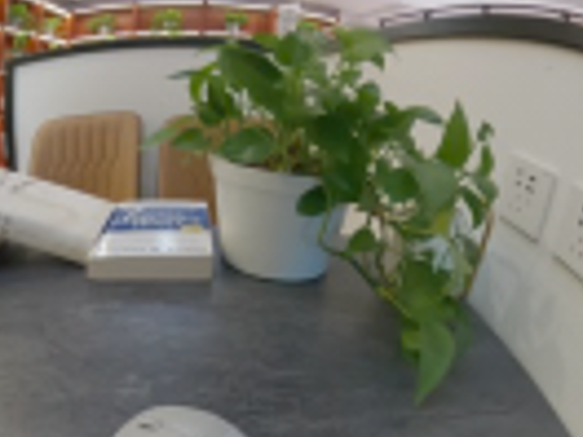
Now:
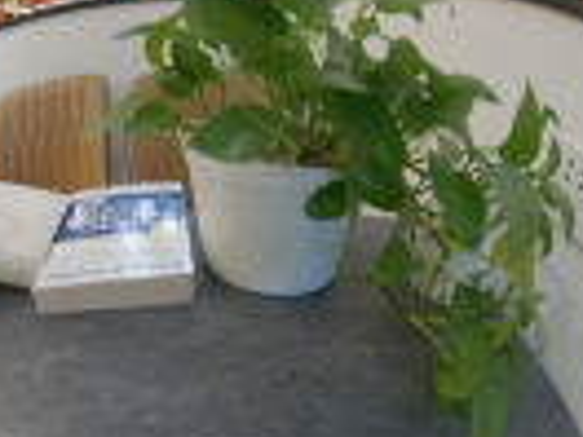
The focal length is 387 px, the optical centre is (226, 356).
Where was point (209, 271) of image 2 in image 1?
[226, 263]
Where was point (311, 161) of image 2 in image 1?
[301, 171]
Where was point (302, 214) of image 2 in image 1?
[295, 211]
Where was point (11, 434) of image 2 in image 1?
[60, 349]
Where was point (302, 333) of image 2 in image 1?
[295, 304]
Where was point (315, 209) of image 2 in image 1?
[304, 207]
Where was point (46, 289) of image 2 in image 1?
[97, 258]
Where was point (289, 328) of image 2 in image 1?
[284, 300]
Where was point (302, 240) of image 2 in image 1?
[296, 233]
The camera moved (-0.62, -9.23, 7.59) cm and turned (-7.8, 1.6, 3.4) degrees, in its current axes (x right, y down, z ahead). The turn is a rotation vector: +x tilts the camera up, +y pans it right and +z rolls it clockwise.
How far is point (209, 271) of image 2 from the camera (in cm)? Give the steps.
In image 1: (226, 263)
Lens distortion: small
Corrected for the turn = (226, 263) rotated by (7.8, -1.6, -3.4) degrees = (208, 205)
Shift in y = 205 - 271 = -66 px
Pixels from centre = 205 - 356 = -151 px
Depth = (focal length * move down - pixels from centre * move ahead) / shift = (387 * (-9.23) - (-151) * 7.59) / (-66) = (-3572.01 - (-1146.09)) / (-66) = -2425.92 / (-66) = 36.8 cm
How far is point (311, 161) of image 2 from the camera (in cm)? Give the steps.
In image 1: (301, 171)
Lens distortion: too large to triangulate
Depth: about 23.9 cm
